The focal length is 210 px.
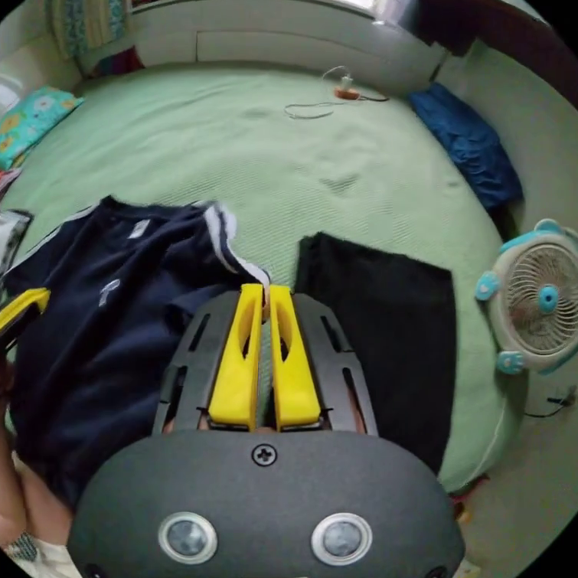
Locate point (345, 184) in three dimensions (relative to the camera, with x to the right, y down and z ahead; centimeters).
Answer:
(11.1, -20.0, 37.6)

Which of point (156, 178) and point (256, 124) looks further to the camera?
point (256, 124)

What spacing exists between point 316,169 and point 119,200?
36.7cm

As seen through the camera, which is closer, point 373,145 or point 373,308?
point 373,308

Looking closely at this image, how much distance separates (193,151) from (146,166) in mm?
99

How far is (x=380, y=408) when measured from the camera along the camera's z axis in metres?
0.21

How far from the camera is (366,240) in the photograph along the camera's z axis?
330 millimetres

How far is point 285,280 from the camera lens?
0.896ft

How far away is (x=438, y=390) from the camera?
227mm

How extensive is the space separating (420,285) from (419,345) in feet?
0.28

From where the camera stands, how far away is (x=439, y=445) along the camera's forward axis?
202 mm

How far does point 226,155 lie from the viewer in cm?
35.6

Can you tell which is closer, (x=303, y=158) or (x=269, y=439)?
(x=269, y=439)

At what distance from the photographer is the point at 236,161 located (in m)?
0.35

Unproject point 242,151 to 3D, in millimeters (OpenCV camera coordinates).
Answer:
(-88, -272, 367)

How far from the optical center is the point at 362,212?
0.35 metres

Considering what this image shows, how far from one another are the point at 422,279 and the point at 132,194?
1.593 feet

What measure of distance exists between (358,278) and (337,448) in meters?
0.23

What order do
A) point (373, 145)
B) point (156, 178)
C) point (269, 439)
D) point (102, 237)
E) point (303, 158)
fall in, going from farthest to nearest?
point (373, 145) → point (303, 158) → point (156, 178) → point (102, 237) → point (269, 439)

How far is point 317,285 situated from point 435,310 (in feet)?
0.59

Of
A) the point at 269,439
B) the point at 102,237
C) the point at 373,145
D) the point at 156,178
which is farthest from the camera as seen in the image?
the point at 373,145

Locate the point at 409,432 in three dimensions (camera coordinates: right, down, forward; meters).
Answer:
(0.152, 0.174, 0.206)

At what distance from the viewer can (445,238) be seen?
383 millimetres
